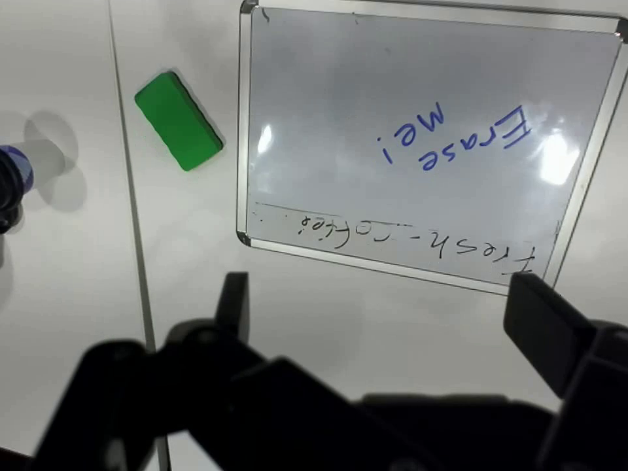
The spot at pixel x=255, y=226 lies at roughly 0.587 m from the camera.
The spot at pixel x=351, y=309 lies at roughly 0.605 m from the camera.
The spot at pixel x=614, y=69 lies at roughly 0.442 m from the camera.
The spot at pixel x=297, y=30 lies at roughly 0.485 m from the camera.
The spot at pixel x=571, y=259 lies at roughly 0.520 m from the camera.
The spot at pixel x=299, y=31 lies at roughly 0.485 m from the camera.
